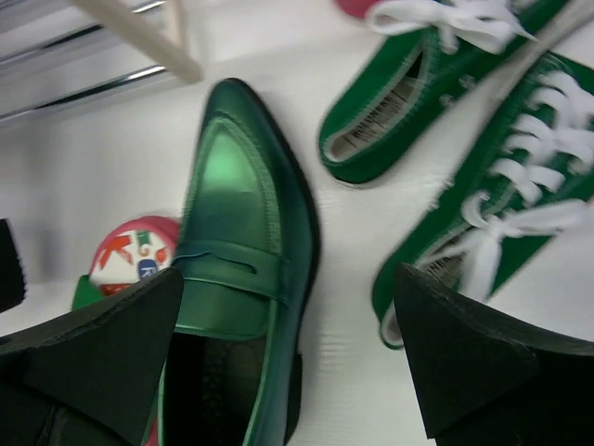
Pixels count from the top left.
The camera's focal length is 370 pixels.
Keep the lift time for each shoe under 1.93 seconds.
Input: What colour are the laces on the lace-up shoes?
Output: White
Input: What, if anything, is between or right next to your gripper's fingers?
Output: A shiny green loafer, by the left finger
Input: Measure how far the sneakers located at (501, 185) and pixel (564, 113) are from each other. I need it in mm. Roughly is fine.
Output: That's roughly 62 mm.
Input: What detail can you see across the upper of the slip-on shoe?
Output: It has a strap across it with a small slot cut in the middle.
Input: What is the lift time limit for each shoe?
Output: 1.93 seconds
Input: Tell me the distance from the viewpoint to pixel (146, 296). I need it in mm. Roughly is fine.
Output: It's about 114 mm away.
